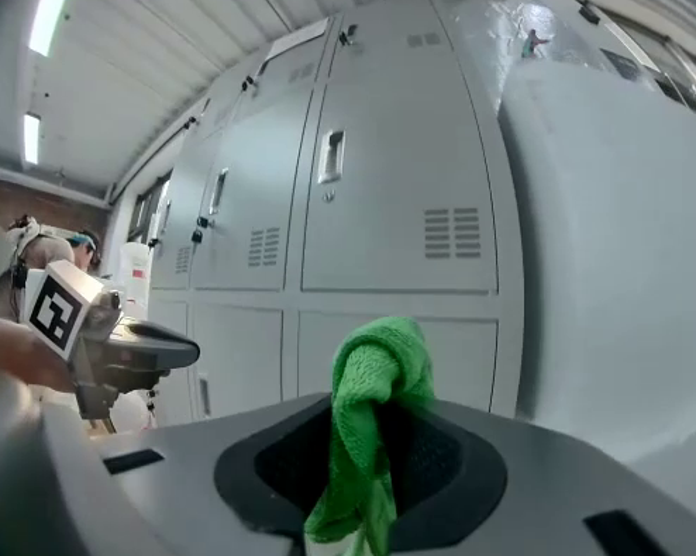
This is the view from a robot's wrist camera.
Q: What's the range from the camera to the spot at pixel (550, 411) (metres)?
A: About 0.138 metres.
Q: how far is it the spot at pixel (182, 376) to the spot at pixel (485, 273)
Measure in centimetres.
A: About 63.9 centimetres.
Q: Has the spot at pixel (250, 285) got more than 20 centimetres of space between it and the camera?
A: Yes.
